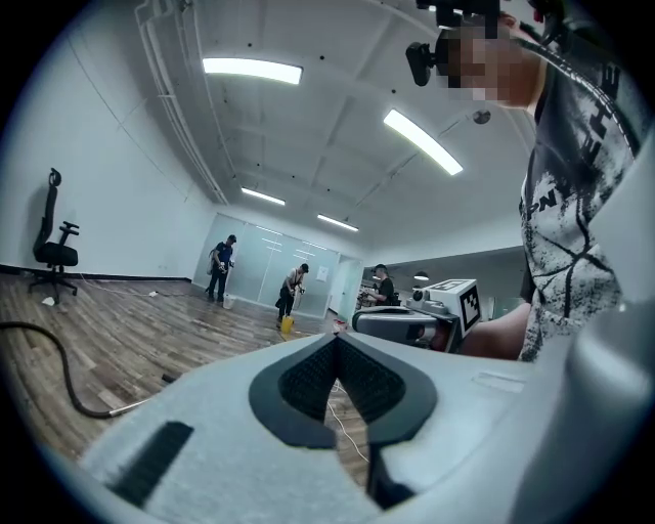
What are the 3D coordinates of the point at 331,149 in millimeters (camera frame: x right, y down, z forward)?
(-3, -2354, 2922)

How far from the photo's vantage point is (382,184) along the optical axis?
11.446 ft

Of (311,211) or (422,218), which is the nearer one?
(422,218)

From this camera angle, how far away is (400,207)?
13.886 feet

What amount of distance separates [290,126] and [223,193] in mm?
3064

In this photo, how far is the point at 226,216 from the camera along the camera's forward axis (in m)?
4.435

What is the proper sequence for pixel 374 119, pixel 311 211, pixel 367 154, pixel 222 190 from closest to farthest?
pixel 374 119, pixel 367 154, pixel 222 190, pixel 311 211

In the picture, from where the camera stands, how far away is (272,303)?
4.622 metres

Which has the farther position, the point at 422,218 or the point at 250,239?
the point at 250,239

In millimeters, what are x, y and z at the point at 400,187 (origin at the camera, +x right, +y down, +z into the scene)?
(1740, -1803, 3503)

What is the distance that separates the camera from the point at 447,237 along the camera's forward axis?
278.5 cm

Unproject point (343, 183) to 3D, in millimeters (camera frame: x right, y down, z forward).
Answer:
(328, -2051, 3936)

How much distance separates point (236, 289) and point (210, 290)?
101.6 cm

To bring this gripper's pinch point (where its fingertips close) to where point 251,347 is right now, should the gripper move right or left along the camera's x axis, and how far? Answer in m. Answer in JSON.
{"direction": "left", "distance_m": 1.095}

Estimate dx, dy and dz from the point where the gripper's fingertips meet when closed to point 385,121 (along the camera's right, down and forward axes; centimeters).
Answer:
(57.6, -155.1, 118.4)

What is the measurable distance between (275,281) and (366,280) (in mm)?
3288

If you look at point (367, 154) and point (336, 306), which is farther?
point (336, 306)

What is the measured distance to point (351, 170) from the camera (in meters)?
3.408

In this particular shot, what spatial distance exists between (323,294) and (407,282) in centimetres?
342.5

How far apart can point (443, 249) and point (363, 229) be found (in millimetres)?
3356

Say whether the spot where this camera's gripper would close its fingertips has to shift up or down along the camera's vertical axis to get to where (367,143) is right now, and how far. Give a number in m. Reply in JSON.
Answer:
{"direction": "up", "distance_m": 2.329}

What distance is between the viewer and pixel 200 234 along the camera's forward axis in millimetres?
3895

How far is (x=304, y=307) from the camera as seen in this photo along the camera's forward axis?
16.070ft

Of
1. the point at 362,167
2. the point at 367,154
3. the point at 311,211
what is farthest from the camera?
the point at 311,211

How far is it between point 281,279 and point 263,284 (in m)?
0.593

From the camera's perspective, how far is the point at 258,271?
15.050 ft

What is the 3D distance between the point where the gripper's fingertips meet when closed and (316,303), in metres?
5.136
